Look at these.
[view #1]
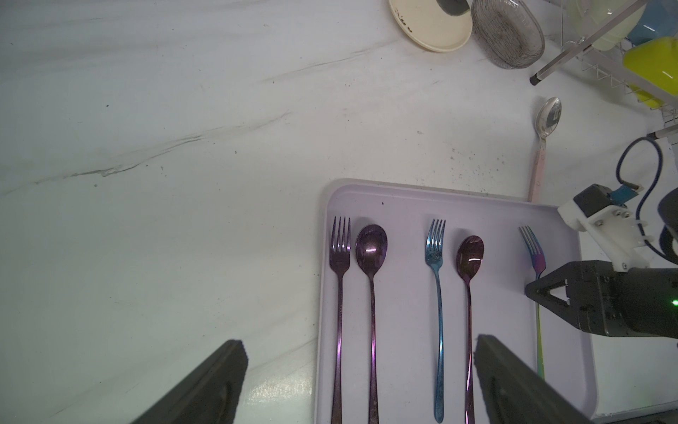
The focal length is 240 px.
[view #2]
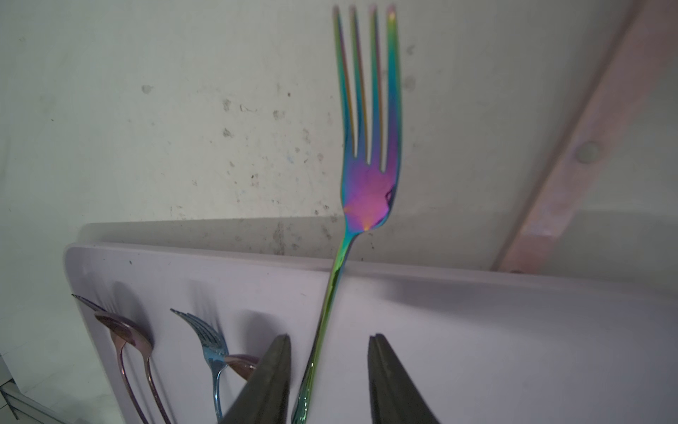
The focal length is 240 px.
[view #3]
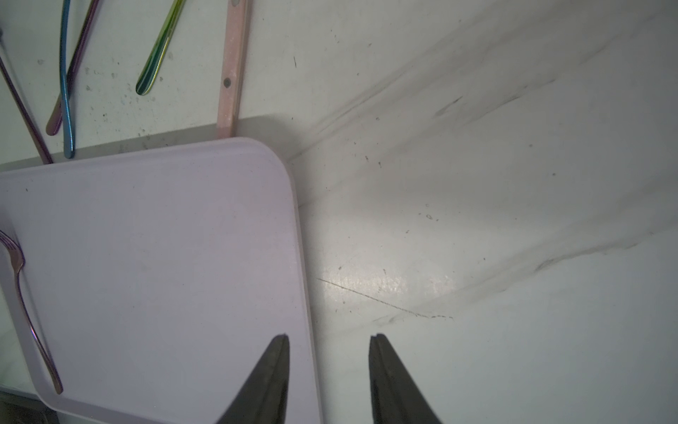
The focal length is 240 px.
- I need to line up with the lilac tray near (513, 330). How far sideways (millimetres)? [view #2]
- My estimate is 76 mm to the right.
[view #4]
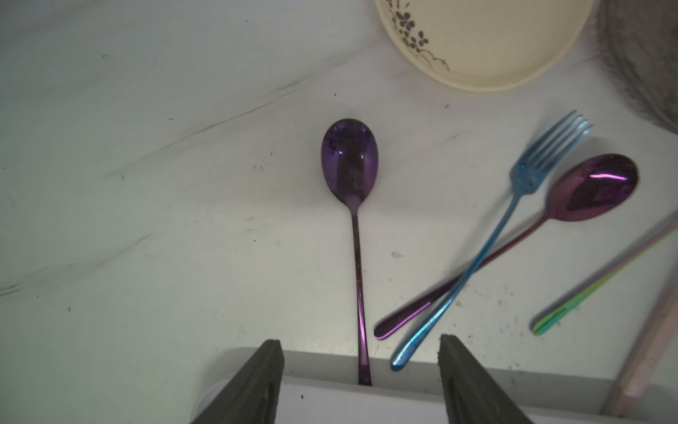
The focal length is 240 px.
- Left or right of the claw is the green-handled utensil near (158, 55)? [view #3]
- Easy: left.
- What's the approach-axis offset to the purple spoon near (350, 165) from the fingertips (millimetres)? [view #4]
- The purple spoon near (350, 165): 91 mm.
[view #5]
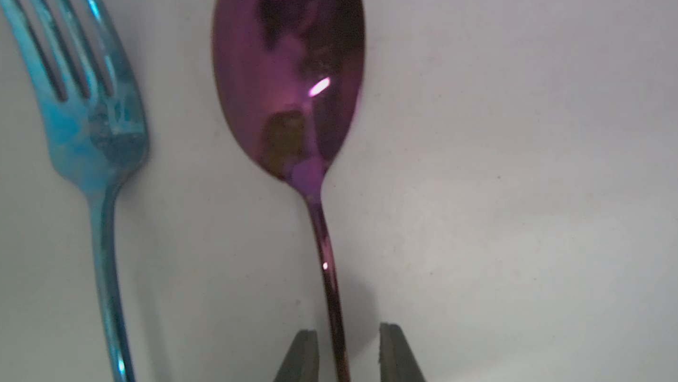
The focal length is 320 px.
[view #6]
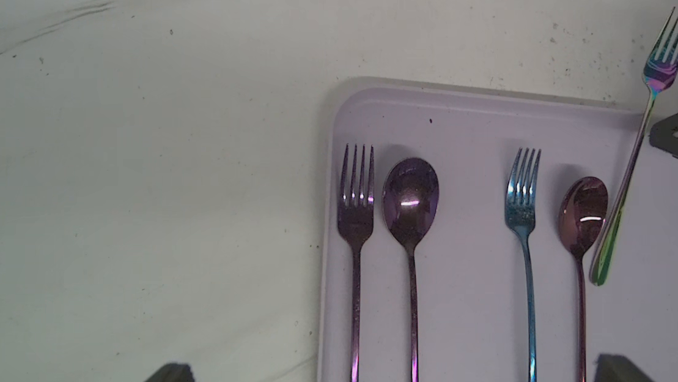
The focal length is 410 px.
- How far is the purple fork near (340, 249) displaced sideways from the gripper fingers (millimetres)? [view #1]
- Around 3 mm to the left.
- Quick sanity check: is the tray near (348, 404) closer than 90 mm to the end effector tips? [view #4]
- no
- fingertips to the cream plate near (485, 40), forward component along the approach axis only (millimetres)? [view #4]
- About 134 mm.
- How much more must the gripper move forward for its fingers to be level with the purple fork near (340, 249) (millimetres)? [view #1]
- Close to 157 mm.
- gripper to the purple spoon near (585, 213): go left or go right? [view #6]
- The purple spoon near (585, 213)? right.
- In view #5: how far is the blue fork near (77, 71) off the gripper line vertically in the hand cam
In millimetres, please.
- Jog 71 mm up.
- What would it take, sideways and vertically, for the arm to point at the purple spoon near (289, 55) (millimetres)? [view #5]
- Shift it 8 mm to the left and 75 mm up.
